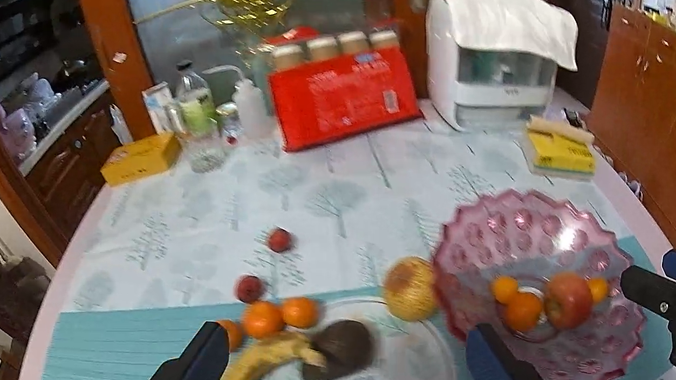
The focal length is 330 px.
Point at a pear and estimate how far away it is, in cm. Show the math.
Pixel: (408, 287)
Opposite edges: (405, 257), (413, 321)
Span in the image = √((413 - 405)² + (321 - 257)²) = 64 px
Real span ≈ 7.1 cm
Distance from the camera = focal length × real span / span in the image = 330 × 7.1 / 64 = 36.6 cm
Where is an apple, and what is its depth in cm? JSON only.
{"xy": [567, 300], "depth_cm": 29.8}
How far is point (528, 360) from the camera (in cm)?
29.3
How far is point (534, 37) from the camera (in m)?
0.45
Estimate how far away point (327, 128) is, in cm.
59.7
